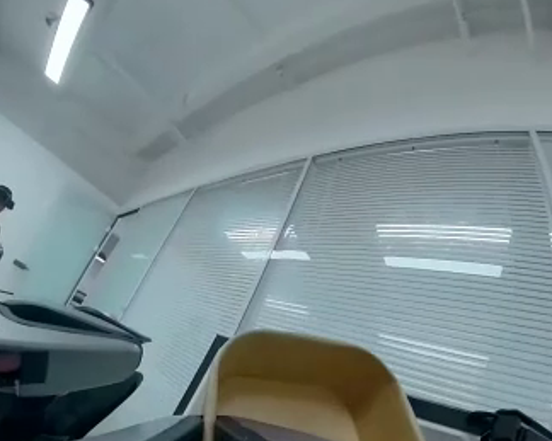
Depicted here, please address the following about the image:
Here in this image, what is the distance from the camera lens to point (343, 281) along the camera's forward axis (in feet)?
3.11

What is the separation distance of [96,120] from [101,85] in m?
0.73

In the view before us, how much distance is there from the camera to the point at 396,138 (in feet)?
4.30

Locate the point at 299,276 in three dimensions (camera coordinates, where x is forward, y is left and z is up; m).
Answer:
(1.067, -0.099, -0.227)

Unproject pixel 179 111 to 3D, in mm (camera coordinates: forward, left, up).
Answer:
(3072, 1104, 1389)

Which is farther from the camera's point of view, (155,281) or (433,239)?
(155,281)

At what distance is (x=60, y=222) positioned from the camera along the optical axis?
9.553 ft

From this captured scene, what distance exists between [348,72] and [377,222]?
1.67 m

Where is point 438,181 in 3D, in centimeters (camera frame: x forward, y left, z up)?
(104.2, -65.2, 18.1)

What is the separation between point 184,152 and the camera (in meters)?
3.23

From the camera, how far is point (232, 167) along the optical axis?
209.0 centimetres

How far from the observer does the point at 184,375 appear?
97.0cm

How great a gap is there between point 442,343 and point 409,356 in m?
0.10

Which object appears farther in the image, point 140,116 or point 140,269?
point 140,116

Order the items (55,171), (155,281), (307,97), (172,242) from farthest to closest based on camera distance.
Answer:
(55,171) > (307,97) > (172,242) > (155,281)

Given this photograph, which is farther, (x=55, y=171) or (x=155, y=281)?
(x=55, y=171)

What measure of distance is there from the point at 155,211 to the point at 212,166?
77.6 cm

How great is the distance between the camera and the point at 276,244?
1263 millimetres

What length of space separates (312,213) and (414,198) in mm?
451

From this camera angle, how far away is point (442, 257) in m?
0.83

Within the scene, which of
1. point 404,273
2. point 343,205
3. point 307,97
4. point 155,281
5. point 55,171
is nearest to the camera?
point 404,273

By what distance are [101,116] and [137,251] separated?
2591 millimetres

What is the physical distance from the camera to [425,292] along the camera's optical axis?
0.78 metres
